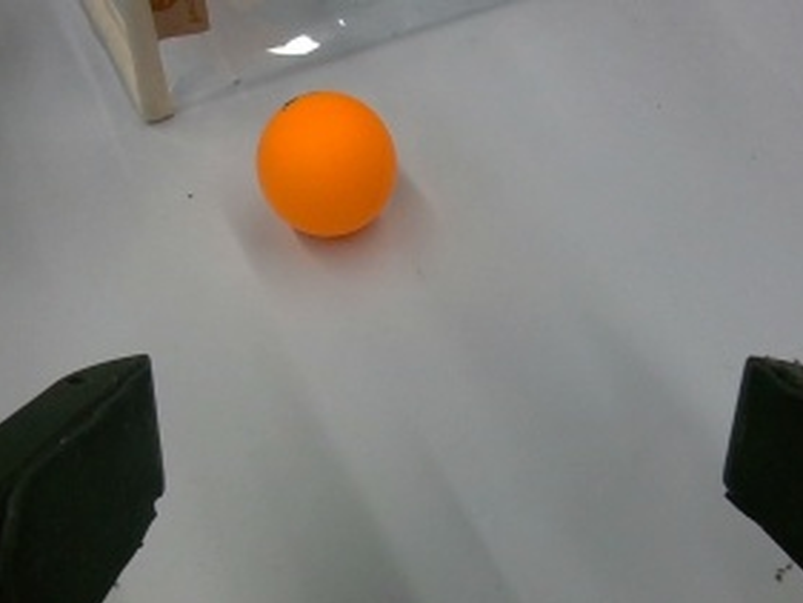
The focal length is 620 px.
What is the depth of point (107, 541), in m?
0.07
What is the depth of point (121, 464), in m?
0.08
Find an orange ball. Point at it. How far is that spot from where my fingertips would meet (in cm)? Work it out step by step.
Where the fingertips would meet: pixel (439, 389), depth ~ 11.2 cm
Orange ball: pixel (327, 150), depth ~ 16.2 cm
Forward = object depth - fingertip depth = 16.2 - 11.2 = 5.0 cm
Right of the fingertips ~ -2.5 cm
Down from the fingertips ~ -5.9 cm
Straight-line distance = sqrt(forward**2 + right**2 + down**2) = sqrt(5.0**2 + (-2.5)**2 + (-5.9)**2) = 8.1 cm
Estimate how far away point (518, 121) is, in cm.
21.7
